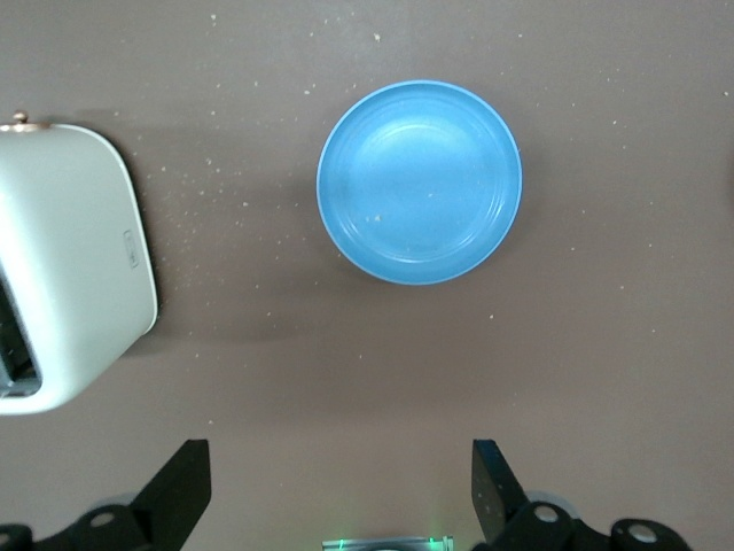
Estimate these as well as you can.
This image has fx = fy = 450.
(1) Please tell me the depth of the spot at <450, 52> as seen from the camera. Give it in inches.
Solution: 16.1 in.
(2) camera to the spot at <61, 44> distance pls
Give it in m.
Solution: 0.409 m.
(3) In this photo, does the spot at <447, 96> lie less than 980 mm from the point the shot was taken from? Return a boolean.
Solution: True
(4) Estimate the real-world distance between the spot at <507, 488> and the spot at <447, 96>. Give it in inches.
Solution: 14.4 in.
